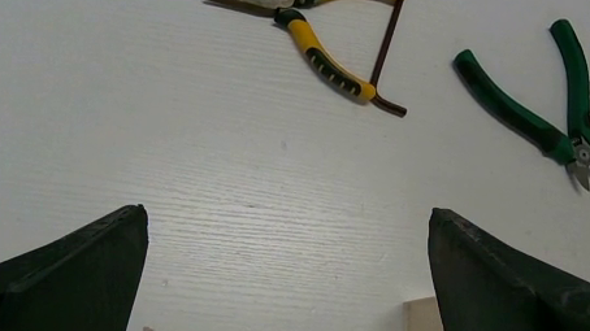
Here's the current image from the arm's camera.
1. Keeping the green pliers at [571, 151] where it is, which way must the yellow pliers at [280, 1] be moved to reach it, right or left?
right
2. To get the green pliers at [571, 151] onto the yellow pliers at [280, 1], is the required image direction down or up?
up
